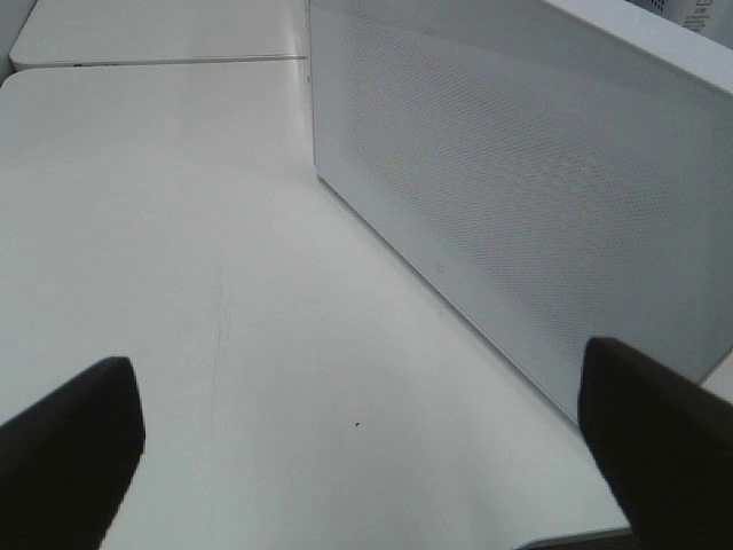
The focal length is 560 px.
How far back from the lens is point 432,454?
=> Depth: 376 mm.
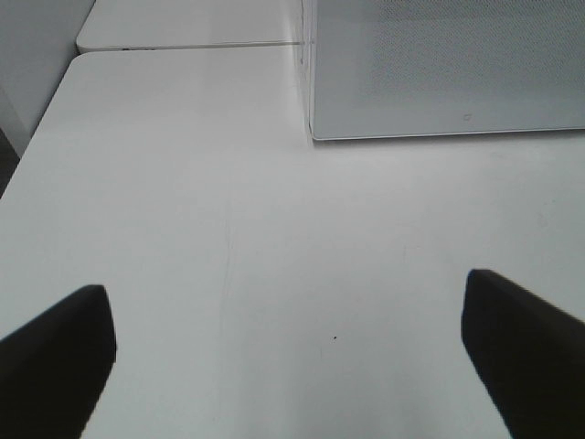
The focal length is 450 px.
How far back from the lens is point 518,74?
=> Depth: 470 mm.
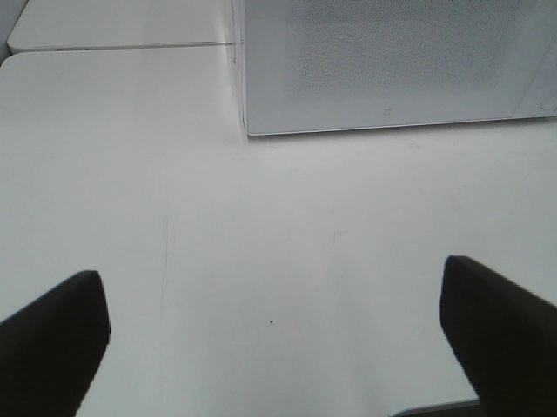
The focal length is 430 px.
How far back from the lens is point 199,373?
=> Depth: 357 mm.
